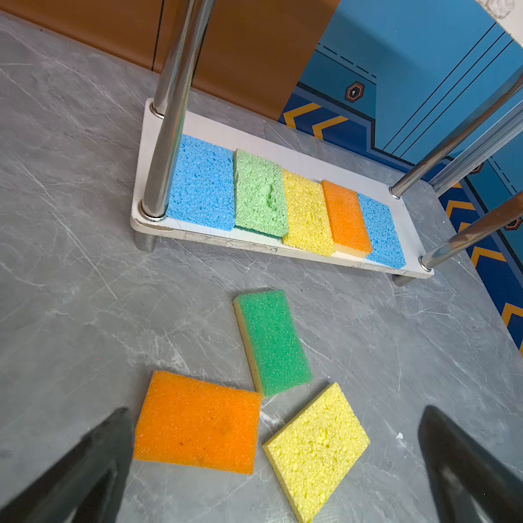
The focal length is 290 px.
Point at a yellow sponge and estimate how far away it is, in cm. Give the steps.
Pixel: (316, 447)
Endpoints: (282, 487), (357, 419)
Span in pixels = sqrt((357 - 282)^2 + (487 - 419)^2) = 101 px
True span: about 12.0 cm
Depth = focal length * true span / span in pixels = 290 * 12.0 / 101 = 34.5 cm
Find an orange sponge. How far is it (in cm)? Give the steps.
Pixel: (199, 418)
Endpoints: (140, 414), (257, 429)
Span in pixels = sqrt((257 - 140)^2 + (429 - 414)^2) = 118 px
True span: about 11.3 cm
Depth = focal length * true span / span in pixels = 290 * 11.3 / 118 = 27.8 cm
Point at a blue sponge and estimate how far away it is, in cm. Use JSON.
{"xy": [202, 204], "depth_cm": 33.1}
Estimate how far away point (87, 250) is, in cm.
32.5
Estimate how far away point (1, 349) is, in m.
0.253
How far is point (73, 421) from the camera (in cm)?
25.2
